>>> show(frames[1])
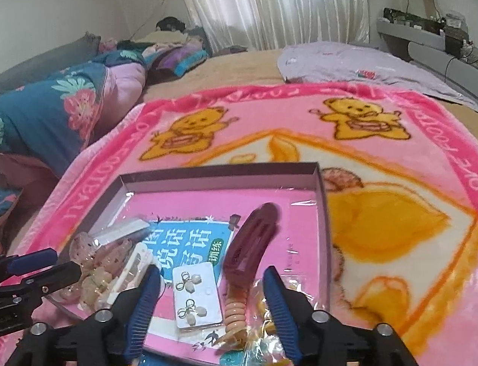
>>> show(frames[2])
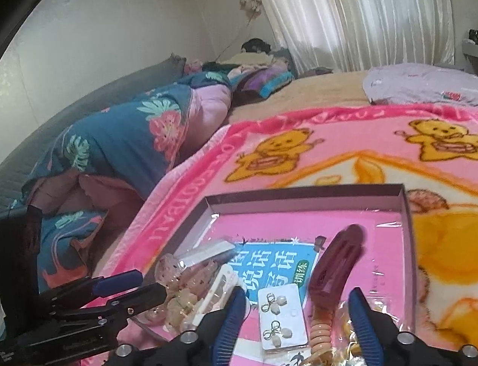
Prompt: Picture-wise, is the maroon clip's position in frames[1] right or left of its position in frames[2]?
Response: Left.

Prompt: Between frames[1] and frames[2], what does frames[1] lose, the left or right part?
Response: Left.

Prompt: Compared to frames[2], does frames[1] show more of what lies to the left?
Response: No.

